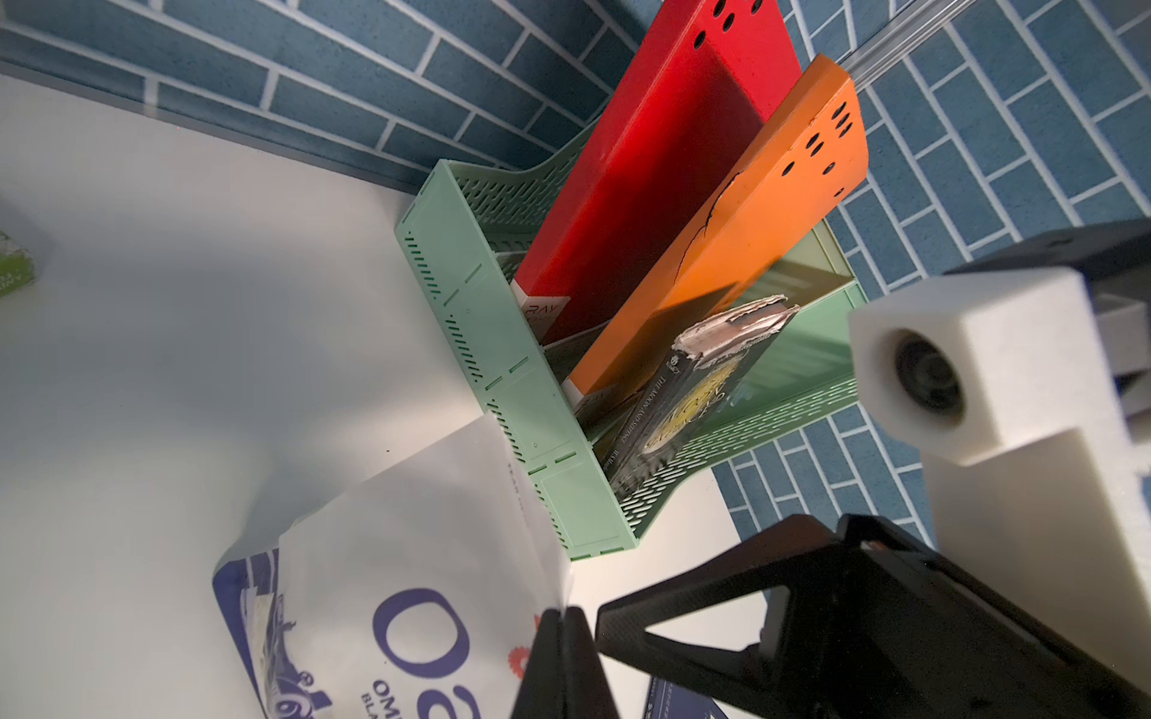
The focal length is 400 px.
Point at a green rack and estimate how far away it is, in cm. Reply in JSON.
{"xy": [485, 193], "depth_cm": 37.4}
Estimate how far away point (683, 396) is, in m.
0.28
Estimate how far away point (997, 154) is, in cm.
47.2
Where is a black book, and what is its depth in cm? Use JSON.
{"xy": [721, 346], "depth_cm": 25.6}
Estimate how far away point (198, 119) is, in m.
0.29
